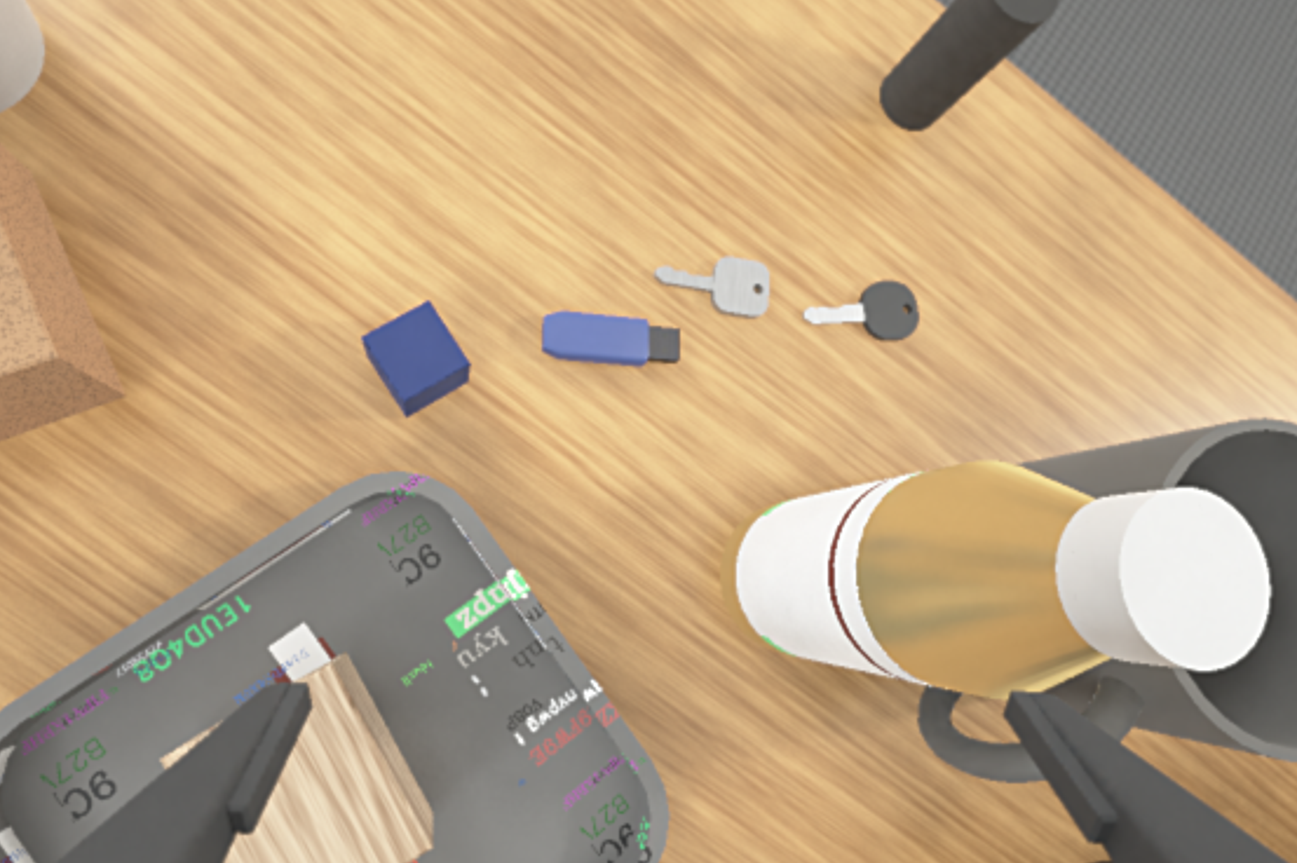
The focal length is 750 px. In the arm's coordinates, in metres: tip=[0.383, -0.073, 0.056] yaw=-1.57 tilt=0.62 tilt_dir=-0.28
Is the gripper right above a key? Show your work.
Key: at (728, 287)
Going straight down, the gripper lands at: (540, 632)
Offset right in the picture ≈ 0.068 m
Offset up in the picture ≈ 0.124 m
Picture right, in the arm's axes = (cos(yaw), sin(yaw)) = (cos(-1.57), sin(-1.57)) = (0.001, -1.000)
Picture up, in the arm's axes = (-sin(yaw), cos(yaw)) = (1.000, 0.001)
Move = offset right · picture right + offset up · picture up = 0.068 · (0.001, -1.000) + 0.124 · (1.000, 0.001) = (0.124, -0.068) m
Target = tip + move = (0.383, -0.073) + (0.124, -0.068) = (0.507, -0.141) m
Distance to move = √(0.124² + (-0.068)²) = 0.141 m
Lined up (within 0.02 m)? 0.141 ≥ 0.02, so no
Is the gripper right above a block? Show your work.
Block: at (327, 814)
Going straight down, the gripper lands at: (540, 632)
Offset right in the picture ≈ -0.057 m
Offset up in the picture ≈ -0.045 m
Picture right, in the arm's axes = (cos(yaw), sin(yaw)) = (cos(-1.57), sin(-1.57)) = (0.001, -1.000)
Picture up, in the arm's axes = (-sin(yaw), cos(yaw)) = (1.000, 0.001)
Move = offset right · picture right + offset up · picture up = -0.057 · (0.001, -1.000) + (-0.045) · (1.000, 0.001) = (-0.045, 0.057) m
Target = tip + move = (0.383, -0.073) + (-0.045, 0.057) = (0.338, -0.016) m
Distance to move = √((-0.045)² + 0.057²) = 0.073 m
Lined up (within 0.02 m)? 0.073 ≥ 0.02, so no
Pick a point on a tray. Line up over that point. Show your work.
Tray: at (444, 704)
Going straight down, the gripper lands at: (540, 632)
Offset right in the picture ≈ -0.028 m
Offset up in the picture ≈ -0.023 m
Picture right, in the arm's axes = (cos(yaw), sin(yaw)) = (cos(-1.57), sin(-1.57)) = (0.001, -1.000)
Picture up, in the arm's axes = (-sin(yaw), cos(yaw)) = (1.000, 0.001)
Move = offset right · picture right + offset up · picture up = -0.028 · (0.001, -1.000) + (-0.023) · (1.000, 0.001) = (-0.023, 0.028) m
Target = tip + move = (0.383, -0.073) + (-0.023, 0.028) = (0.360, -0.045) m
Distance to move = √((-0.023)² + 0.028²) = 0.036 m
Lined up to begin with (within 0.02 m)? 0.036 ≥ 0.02, so no
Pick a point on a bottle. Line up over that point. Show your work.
Bottle: at (997, 580)
Going straight down, the gripper lands at: (540, 632)
Offset right in the picture ≈ 0.074 m
Offset up in the picture ≈ 0.018 m
Picture right, in the arm's axes = (cos(yaw), sin(yaw)) = (cos(-1.57), sin(-1.57)) = (0.001, -1.000)
Picture up, in the arm's axes = (-sin(yaw), cos(yaw)) = (1.000, 0.001)
Move = offset right · picture right + offset up · picture up = 0.074 · (0.001, -1.000) + 0.018 · (1.000, 0.001) = (0.018, -0.074) m
Target = tip + move = (0.383, -0.073) + (0.018, -0.074) = (0.401, -0.147) m
Distance to move = √(0.018² + (-0.074)²) = 0.076 m
Lined up to begin with (within 0.02 m)? 0.076 ≥ 0.02, so no
